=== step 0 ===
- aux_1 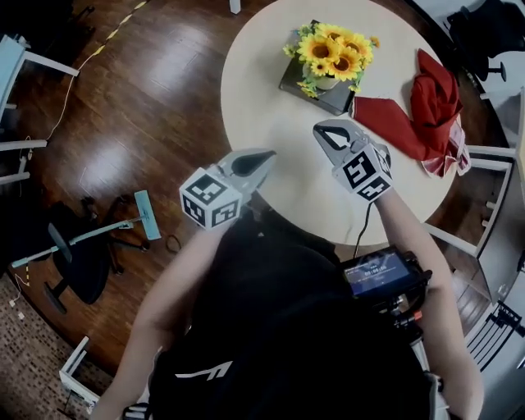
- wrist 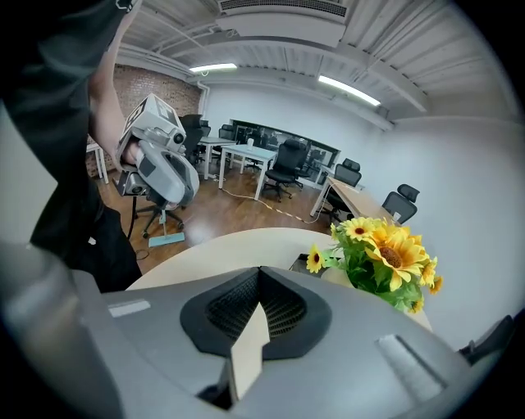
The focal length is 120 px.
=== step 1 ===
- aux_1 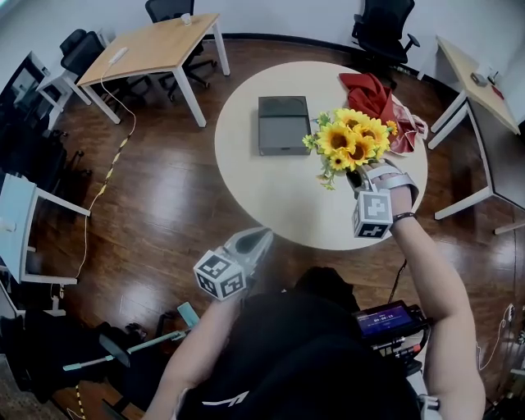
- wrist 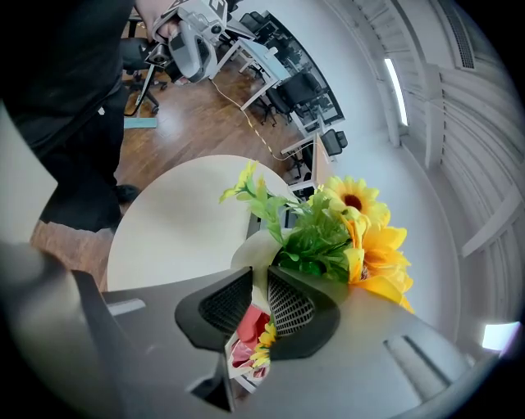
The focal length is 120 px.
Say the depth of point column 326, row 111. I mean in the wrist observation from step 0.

2.67m.

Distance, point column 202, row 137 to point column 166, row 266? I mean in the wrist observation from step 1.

1.30m.

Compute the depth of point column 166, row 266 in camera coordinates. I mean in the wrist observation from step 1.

0.24m.

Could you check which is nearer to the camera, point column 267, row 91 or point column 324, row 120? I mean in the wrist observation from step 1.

Point column 267, row 91.

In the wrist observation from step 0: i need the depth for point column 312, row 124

2.94m.

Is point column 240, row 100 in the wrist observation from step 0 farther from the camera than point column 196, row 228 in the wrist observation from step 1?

Yes.

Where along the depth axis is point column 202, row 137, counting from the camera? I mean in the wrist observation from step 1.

1.12m.

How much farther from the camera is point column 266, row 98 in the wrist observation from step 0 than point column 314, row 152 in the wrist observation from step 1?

1.40m.

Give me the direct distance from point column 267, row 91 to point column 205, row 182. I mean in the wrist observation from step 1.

2.09m.

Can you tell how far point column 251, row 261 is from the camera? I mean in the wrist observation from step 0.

0.30m.

